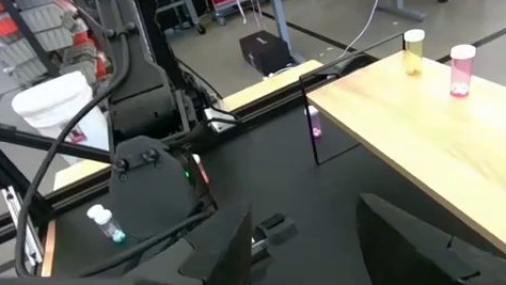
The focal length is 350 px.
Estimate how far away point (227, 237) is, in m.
0.074
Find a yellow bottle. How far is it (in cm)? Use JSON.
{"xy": [413, 51], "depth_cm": 50.0}
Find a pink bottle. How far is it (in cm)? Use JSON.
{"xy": [461, 69], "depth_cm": 42.5}
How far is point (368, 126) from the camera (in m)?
0.443
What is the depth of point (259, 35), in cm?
315.0
